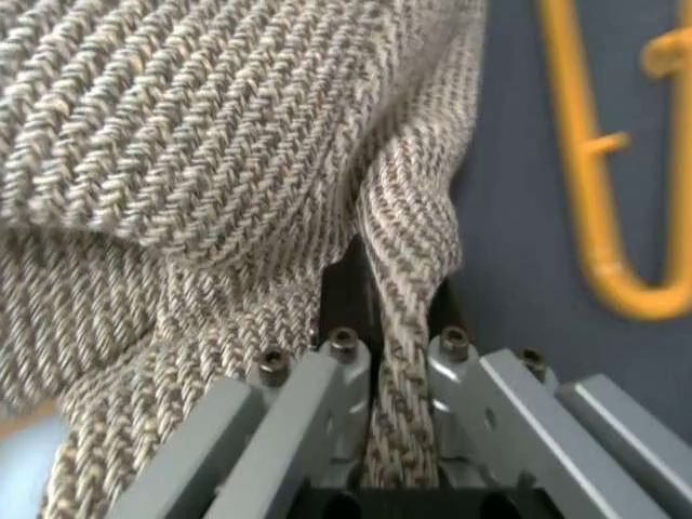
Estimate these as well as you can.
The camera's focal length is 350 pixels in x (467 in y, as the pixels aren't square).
[INFO] lens-to-point at [572, 27] distance: 19.5 cm
[INFO] measured depth of the point at [573, 64]: 18.7 cm
[INFO] the point at [536, 41] z-depth: 19.8 cm
[INFO] distance from camera to the point at [542, 75]: 19.3 cm
[INFO] distance camera to the point at [577, 72]: 18.7 cm
[INFO] line length the point at [536, 41] to the point at [542, 75]: 1.7 cm
[INFO] d(the point at [577, 72], the point at [572, 27]): 2.4 cm
